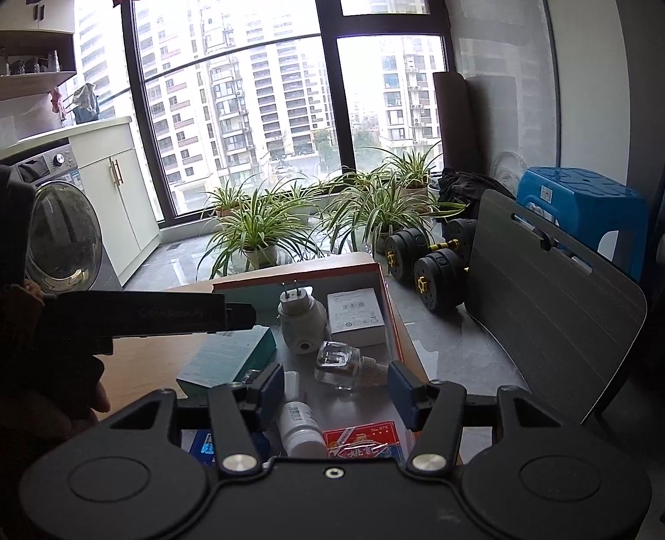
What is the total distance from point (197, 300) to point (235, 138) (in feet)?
6.279

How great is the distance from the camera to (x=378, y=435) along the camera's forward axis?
0.742 ft

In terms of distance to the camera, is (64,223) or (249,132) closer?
(64,223)

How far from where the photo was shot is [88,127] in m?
1.167

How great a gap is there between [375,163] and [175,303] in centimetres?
191.6

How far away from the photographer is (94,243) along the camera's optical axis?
1.163 m

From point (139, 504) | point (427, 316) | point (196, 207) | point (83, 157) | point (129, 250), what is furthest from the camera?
point (196, 207)

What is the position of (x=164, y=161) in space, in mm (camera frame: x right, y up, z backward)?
(-1086, 717, -1823)

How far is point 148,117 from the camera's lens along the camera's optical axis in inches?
65.22

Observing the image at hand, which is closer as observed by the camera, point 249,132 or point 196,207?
point 249,132

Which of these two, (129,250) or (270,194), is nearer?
(270,194)

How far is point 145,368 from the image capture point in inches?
14.30

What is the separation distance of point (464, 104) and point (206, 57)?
1498 mm

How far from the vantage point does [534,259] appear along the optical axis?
2.028 feet

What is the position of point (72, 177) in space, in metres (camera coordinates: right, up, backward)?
(-1.147, 0.433, -1.054)

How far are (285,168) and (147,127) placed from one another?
0.958 m

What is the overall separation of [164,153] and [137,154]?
0.183 metres

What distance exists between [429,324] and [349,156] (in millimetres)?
1272

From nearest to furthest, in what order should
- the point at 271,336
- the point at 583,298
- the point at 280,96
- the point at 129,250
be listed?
the point at 271,336 < the point at 583,298 < the point at 129,250 < the point at 280,96

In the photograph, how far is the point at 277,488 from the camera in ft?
0.156

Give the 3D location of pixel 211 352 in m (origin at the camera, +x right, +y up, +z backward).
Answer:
(-0.132, -0.088, -0.326)

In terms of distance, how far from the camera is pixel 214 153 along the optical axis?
1827 mm

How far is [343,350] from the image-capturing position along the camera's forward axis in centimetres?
28.8
